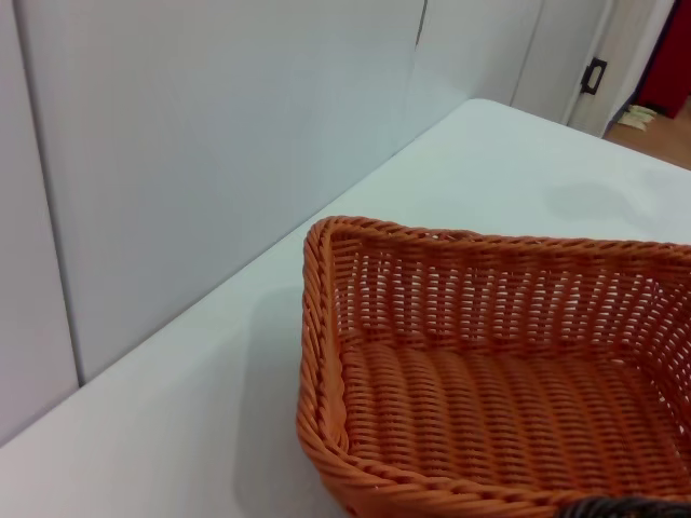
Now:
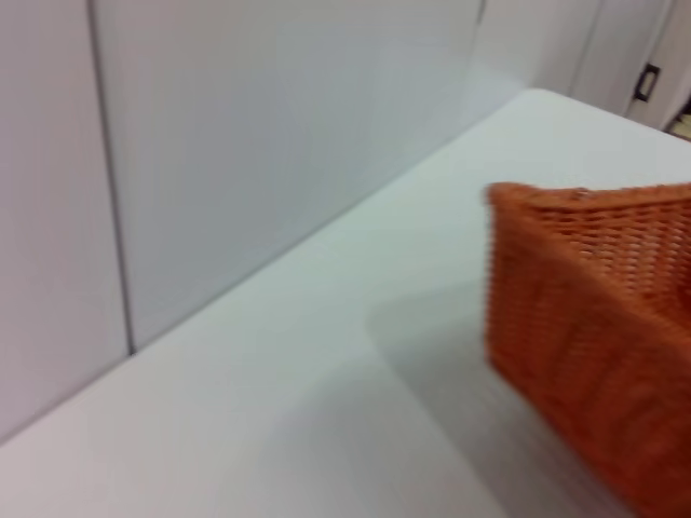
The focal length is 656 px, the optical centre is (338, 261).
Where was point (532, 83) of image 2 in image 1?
[474, 92]
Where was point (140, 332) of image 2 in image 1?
[87, 365]
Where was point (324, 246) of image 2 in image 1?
[273, 265]
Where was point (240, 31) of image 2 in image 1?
[175, 73]
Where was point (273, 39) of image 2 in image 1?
[209, 77]
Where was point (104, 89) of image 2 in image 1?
[40, 140]
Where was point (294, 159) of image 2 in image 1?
[237, 186]
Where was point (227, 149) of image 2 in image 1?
[169, 183]
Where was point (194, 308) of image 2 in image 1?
[144, 335]
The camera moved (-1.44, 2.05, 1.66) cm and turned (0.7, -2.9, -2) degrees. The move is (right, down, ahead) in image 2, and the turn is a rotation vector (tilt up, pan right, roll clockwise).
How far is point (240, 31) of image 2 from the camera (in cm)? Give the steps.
Same point in image 1: (175, 73)
Lens distortion: small
Without the rotation = (175, 73) rotated by (-0.7, 2.9, 2) degrees = (217, 79)
Disparity in y = 79 − 31 = 48 px
Pixels from centre = 79 − 261 = -182 px
Depth = (focal length × move down − pixels from centre × move ahead) ÷ disparity = (656 × 2.05 − (-182) × 1.66) ÷ 48 = (1344.8 − (-302.12)) ÷ 48 = 1646.92 ÷ 48 = 34.3 cm
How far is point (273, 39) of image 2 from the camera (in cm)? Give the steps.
Same point in image 1: (209, 77)
Lens distortion: small
Without the rotation = (209, 77) rotated by (-0.7, 2.9, 2) degrees = (250, 83)
Disparity in y = 83 − 39 = 44 px
Pixels from centre = 83 − 261 = -178 px
Depth = (focal length × move down − pixels from centre × move ahead) ÷ disparity = (656 × 2.05 − (-178) × 1.66) ÷ 44 = (1344.8 − (-295.48)) ÷ 44 = 1640.28 ÷ 44 = 37.3 cm
